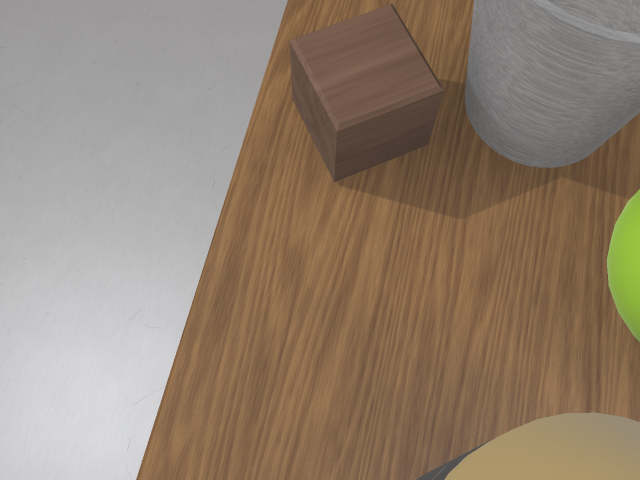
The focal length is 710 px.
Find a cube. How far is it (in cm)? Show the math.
Position in the image: (364, 91)
Endpoints: (339, 22), (393, 158)
Apparent size = √((393 - 339)² + (158 - 22)²) = 146 px
Physical size ≈ 5.3 cm
Depth = focal length × physical size / apparent size = 710 × 5.3 / 146 = 25.8 cm
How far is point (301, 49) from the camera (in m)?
0.245
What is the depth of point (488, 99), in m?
0.250
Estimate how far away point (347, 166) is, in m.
0.261
